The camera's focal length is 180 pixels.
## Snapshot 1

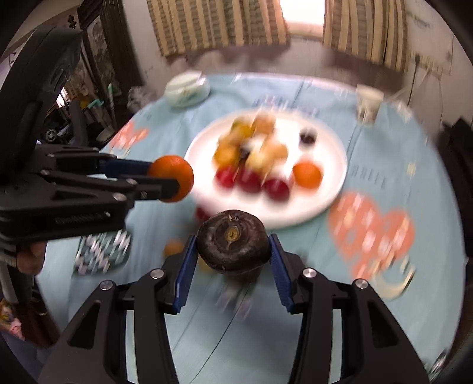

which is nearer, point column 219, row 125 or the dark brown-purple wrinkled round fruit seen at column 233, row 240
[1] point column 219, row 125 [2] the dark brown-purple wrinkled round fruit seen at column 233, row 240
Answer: [2] the dark brown-purple wrinkled round fruit seen at column 233, row 240
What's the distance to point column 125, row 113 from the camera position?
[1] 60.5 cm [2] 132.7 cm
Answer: [2] 132.7 cm
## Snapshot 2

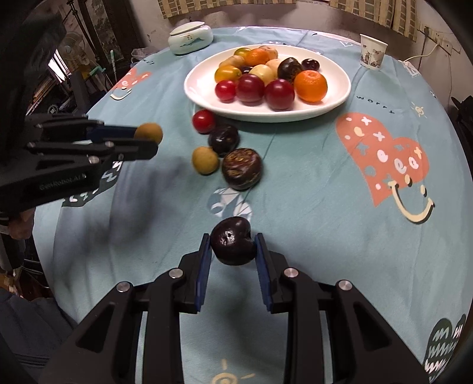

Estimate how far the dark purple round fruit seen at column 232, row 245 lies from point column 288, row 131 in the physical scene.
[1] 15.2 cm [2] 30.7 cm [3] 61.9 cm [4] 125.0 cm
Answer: [1] 15.2 cm
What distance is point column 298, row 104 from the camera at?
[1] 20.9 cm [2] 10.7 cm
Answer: [1] 20.9 cm
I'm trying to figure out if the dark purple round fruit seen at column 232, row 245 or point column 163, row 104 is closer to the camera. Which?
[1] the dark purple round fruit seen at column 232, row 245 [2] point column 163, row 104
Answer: [1] the dark purple round fruit seen at column 232, row 245
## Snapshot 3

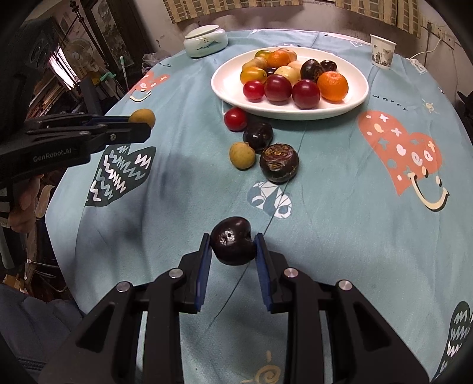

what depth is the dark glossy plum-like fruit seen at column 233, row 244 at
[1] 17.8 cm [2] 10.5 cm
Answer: [2] 10.5 cm
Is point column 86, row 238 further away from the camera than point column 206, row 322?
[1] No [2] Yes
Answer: [2] Yes
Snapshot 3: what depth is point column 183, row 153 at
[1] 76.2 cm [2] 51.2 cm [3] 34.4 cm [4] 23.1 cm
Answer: [4] 23.1 cm
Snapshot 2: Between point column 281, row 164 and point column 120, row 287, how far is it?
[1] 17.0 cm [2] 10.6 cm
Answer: [1] 17.0 cm
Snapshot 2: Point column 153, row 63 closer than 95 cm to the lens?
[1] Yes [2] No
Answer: [1] Yes
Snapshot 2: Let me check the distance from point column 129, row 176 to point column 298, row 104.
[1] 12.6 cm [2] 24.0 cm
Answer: [2] 24.0 cm
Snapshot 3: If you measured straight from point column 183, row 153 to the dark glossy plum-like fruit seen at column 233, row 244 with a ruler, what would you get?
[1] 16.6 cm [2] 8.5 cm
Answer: [1] 16.6 cm
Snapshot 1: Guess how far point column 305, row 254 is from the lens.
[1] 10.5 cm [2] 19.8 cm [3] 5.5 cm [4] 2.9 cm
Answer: [2] 19.8 cm
